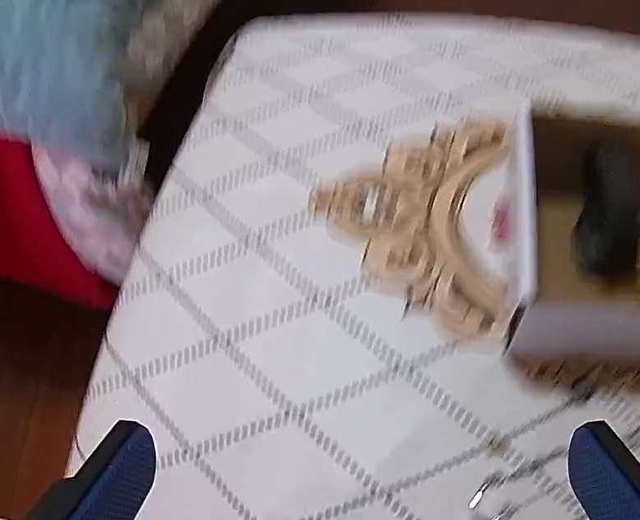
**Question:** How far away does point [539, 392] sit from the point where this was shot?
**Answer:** About 24.3 cm

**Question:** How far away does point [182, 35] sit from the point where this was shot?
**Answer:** About 55.6 cm

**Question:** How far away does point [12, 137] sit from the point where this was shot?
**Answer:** About 42.2 cm

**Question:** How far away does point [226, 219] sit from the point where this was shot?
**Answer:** About 33.8 cm

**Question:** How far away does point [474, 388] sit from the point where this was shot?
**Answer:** About 25.2 cm

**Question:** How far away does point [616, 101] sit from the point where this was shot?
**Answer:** About 33.3 cm

